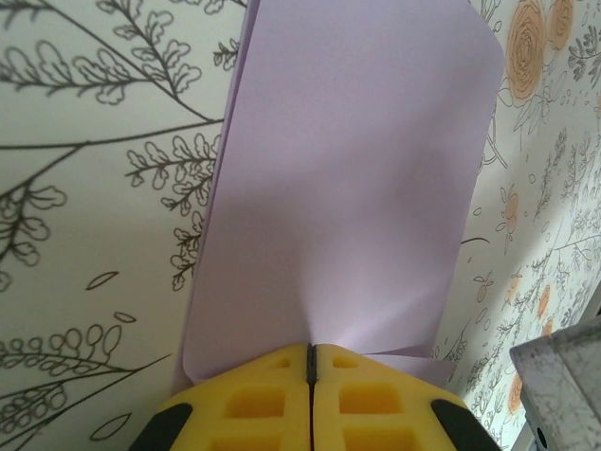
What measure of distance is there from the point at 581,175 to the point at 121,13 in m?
0.280

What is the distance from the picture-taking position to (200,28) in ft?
0.203

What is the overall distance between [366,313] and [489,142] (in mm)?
86

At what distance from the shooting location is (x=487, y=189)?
5.84 inches

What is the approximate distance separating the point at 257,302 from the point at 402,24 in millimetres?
78

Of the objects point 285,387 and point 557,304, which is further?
point 557,304

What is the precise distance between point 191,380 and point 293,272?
0.101ft

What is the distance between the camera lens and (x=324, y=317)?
96 mm

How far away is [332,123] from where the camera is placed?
8.4 centimetres

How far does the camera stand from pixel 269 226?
0.078m

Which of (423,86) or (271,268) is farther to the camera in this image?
(423,86)

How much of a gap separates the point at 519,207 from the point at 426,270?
8.2 centimetres

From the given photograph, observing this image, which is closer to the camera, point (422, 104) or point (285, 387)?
point (285, 387)

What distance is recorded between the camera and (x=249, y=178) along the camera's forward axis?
0.073m

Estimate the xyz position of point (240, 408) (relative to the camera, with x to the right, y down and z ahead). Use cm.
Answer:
(-1.2, 3.6, 7.1)

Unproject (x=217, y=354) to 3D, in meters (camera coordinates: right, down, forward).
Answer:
(-0.017, 0.027, 0.076)

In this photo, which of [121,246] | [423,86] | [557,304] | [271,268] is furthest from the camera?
[557,304]

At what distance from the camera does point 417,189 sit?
0.113 m

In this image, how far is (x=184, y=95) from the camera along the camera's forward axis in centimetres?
6.2

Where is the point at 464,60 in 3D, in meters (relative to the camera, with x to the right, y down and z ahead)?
(0.052, -0.053, 0.116)

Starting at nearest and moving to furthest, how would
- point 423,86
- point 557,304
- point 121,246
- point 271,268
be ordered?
point 121,246, point 271,268, point 423,86, point 557,304

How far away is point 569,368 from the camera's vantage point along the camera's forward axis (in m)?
0.071
